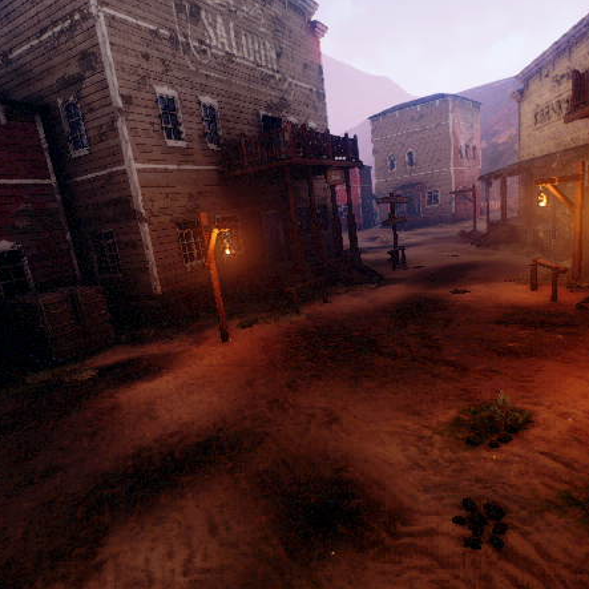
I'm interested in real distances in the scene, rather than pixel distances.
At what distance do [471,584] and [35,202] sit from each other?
14.3 metres

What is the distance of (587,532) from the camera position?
3.70 metres

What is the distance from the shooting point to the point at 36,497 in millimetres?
5293

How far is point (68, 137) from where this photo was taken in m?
13.5

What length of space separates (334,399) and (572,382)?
12.1 feet

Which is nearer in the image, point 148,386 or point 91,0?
point 148,386

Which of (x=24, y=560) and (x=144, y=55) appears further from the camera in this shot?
(x=144, y=55)

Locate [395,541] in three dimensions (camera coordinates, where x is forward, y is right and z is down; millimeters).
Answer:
(3835, 945, 2324)

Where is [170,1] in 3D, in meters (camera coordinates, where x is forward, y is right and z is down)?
(14.17, -3.94, -9.21)

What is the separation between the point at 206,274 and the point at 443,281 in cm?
854

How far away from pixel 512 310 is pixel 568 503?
7.50 m

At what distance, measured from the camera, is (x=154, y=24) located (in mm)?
13559

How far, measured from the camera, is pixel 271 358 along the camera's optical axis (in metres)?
9.59

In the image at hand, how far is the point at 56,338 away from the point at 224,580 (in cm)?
954

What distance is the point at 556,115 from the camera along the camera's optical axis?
21.3m

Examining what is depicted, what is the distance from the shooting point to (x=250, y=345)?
1078 centimetres

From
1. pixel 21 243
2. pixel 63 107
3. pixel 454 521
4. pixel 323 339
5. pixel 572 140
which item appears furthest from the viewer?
pixel 572 140

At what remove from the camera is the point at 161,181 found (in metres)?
13.5

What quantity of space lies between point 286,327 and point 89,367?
17.2ft

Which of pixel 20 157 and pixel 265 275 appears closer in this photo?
pixel 20 157

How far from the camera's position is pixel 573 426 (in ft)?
17.7

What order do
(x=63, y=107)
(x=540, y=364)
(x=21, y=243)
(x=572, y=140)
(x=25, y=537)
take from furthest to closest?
(x=572, y=140) → (x=63, y=107) → (x=21, y=243) → (x=540, y=364) → (x=25, y=537)

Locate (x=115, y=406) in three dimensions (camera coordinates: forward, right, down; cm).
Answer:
(799, -345, 217)
